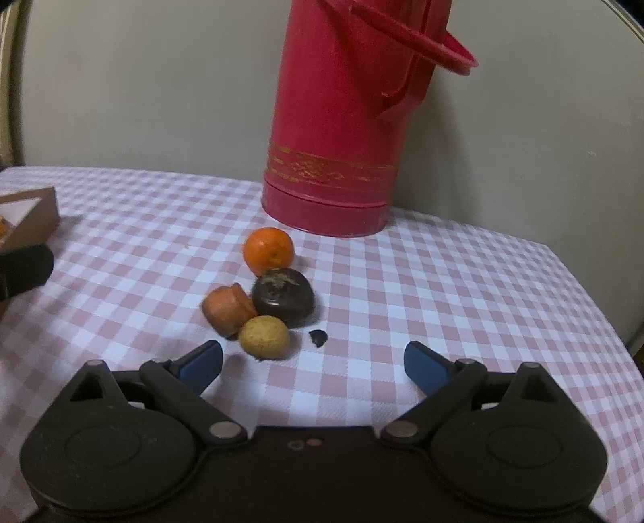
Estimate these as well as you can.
[request] What is the distance between the camera and the small yellow fruit at (265, 338)? I need it in millimeters. Return JSON.
[reply] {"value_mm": 159}
[request] So which is further, the small dark crumb at (318, 336) or the pink-and-white checked cloth at (141, 244)? Return JSON.
[reply] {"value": "pink-and-white checked cloth"}
[request] Verify: width of the small yellow fruit at (265, 338) > 40 mm? Return JSON.
[reply] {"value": false}
[request] Quick check: how far is the pink-and-white checked cloth at (141, 244) from the small dark crumb at (318, 336)? I need it in millimeters. Return JSON.
[reply] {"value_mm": 183}
